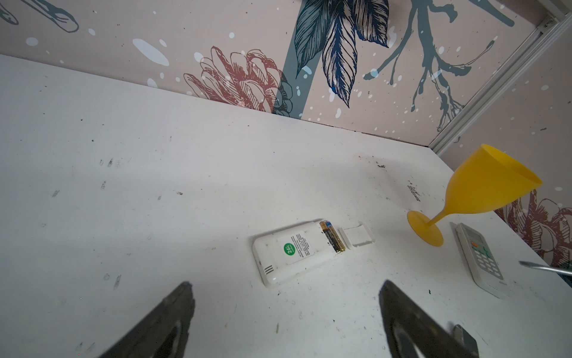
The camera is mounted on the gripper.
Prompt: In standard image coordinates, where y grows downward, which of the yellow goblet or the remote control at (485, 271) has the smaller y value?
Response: the yellow goblet

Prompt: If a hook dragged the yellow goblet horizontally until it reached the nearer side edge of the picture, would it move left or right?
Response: right

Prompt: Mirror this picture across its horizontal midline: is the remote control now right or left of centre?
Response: right

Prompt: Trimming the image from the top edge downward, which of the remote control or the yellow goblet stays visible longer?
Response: the remote control

